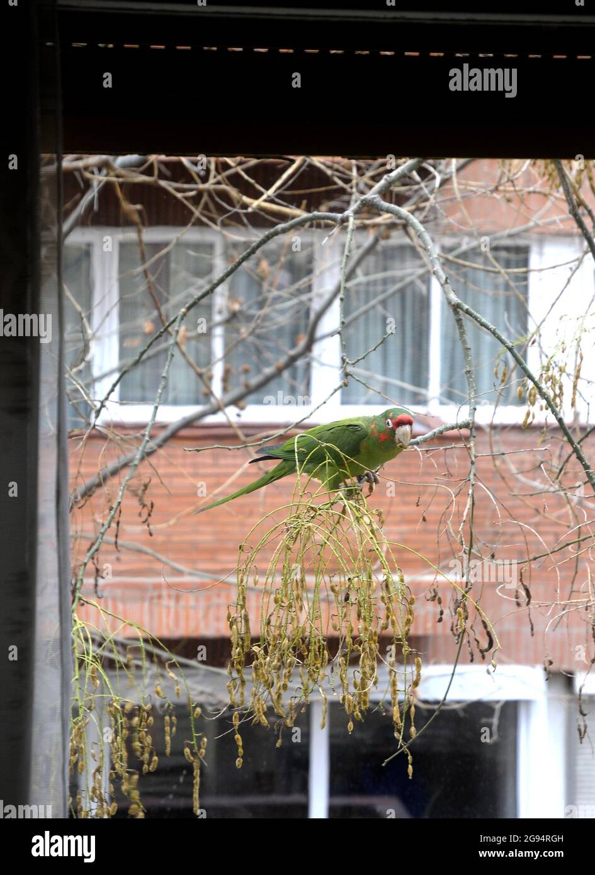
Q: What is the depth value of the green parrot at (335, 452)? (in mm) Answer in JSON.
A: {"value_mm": 1547}
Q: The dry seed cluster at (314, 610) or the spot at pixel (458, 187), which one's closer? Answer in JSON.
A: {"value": "dry seed cluster at (314, 610)"}
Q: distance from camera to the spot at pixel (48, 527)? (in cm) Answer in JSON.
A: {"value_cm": 139.1}
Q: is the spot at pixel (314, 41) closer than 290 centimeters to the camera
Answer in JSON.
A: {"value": true}
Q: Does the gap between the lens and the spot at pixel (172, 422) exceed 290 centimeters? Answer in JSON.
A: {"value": false}
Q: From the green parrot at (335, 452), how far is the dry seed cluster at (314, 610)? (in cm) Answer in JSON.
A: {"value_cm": 21.8}
